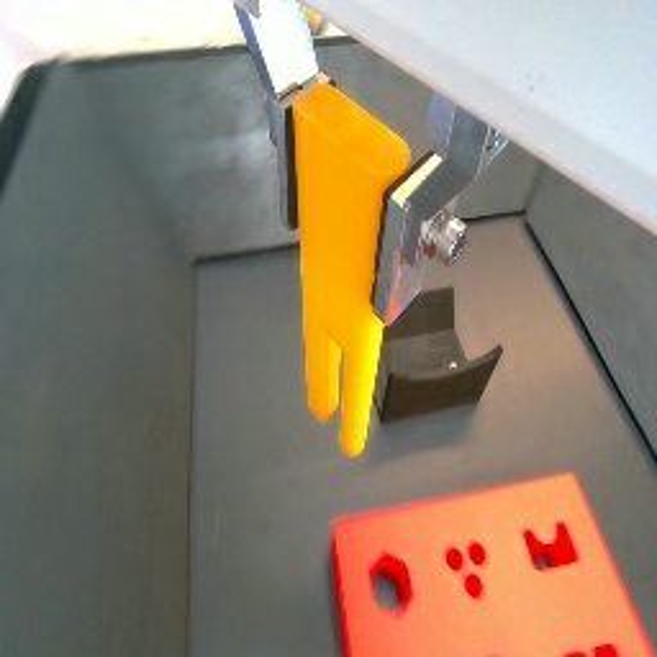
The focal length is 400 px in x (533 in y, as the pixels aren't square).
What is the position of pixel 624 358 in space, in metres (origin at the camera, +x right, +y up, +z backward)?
(0.363, -0.024, -0.474)

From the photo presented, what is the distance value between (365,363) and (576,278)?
1.602ft

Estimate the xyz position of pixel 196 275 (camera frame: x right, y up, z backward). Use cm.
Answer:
(-17.0, 5.7, -54.8)

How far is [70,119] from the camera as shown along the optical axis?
1.528ft

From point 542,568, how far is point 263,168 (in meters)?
0.47

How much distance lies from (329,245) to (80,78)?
51.8 cm

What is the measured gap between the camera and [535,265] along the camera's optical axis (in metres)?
0.57

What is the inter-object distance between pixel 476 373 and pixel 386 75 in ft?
1.12

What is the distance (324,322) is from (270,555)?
0.26 meters

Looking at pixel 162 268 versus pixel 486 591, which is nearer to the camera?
pixel 486 591

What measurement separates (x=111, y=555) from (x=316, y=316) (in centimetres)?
25.4

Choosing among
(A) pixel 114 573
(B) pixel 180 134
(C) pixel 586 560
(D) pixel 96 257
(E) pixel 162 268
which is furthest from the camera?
(B) pixel 180 134

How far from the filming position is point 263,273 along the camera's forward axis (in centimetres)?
55.3

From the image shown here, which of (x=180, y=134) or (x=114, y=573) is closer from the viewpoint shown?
(x=114, y=573)

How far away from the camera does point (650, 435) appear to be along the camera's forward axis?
1.437 feet

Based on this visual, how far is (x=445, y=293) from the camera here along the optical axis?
49.5 centimetres

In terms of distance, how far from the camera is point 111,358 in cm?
38.8

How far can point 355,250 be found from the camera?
0.14 metres

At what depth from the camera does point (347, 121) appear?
12.0cm

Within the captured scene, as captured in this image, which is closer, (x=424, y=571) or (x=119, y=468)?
(x=424, y=571)

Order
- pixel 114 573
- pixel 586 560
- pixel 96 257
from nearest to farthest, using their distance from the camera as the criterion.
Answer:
pixel 114 573 < pixel 586 560 < pixel 96 257

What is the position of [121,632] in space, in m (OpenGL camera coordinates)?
(-0.151, -0.172, -0.302)

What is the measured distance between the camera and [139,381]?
403 mm
